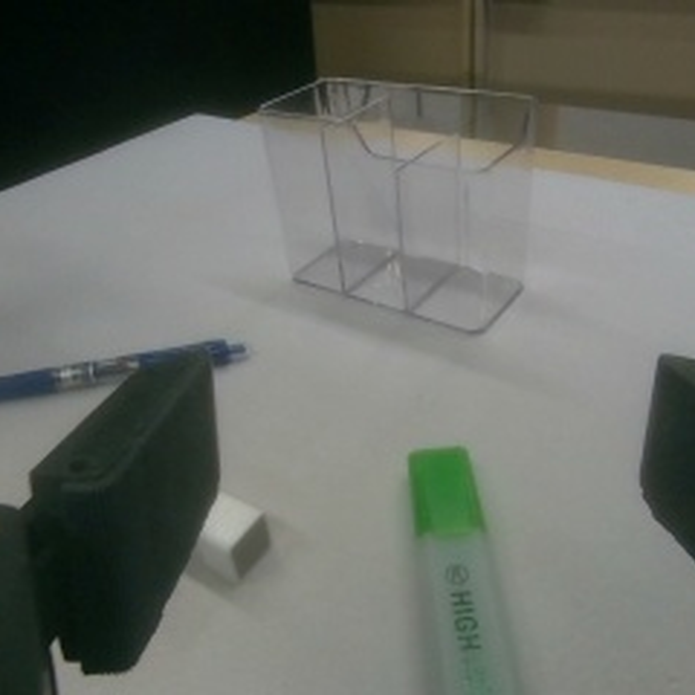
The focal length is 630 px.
**How wide does the organizer measure? No need to be exact.**
5 inches

**depth of the highlighter
No need to be exact.**
7 inches

**Looking at this photo, is the pen at (39, 383) or the white block at (236, 540) farther from where the picture was taken?**
the pen

**Depth reading at the organizer? No need to be exact.**
11 inches

